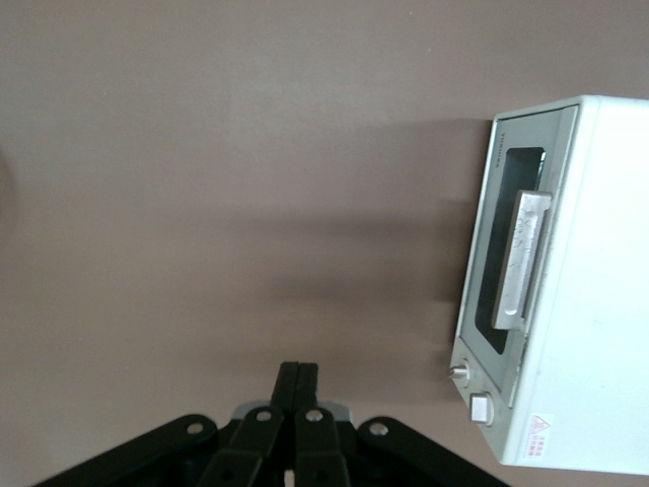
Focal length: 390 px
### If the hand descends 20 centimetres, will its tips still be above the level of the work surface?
yes

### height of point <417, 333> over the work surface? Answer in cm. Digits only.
0.0

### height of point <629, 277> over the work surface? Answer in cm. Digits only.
20.9

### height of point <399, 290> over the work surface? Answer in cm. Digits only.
0.0

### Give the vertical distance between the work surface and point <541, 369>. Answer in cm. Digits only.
20.8

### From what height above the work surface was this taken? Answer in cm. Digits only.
53.6

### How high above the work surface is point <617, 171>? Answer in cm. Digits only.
20.9

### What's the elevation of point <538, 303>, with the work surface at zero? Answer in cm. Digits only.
20.7

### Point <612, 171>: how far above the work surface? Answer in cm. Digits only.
20.9

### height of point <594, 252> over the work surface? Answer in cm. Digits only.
20.9

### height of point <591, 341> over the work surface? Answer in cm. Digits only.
20.9

